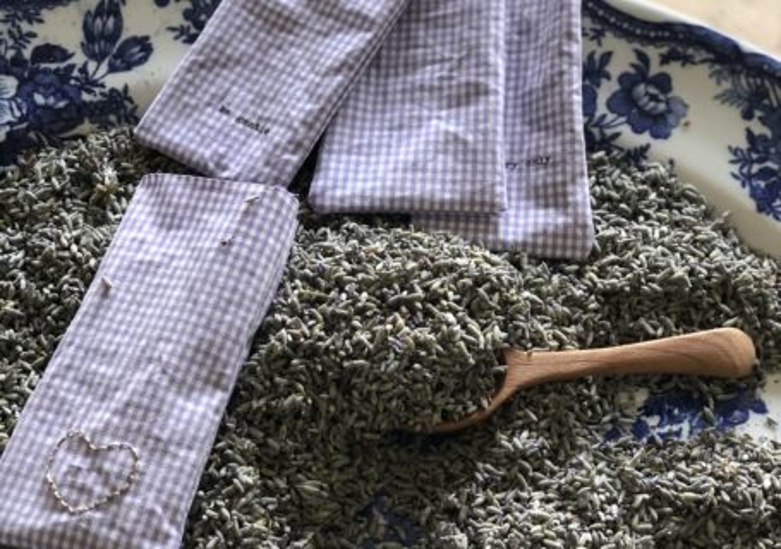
Judging by the image, how wide do you think the embroidered heart outline is? Round it. My estimate is 1 inch.
How far are the wooden scoop located at (623,359) and the embroidered heart outline located at (93,450) from each other? Round it. Around 7 inches, point to point.
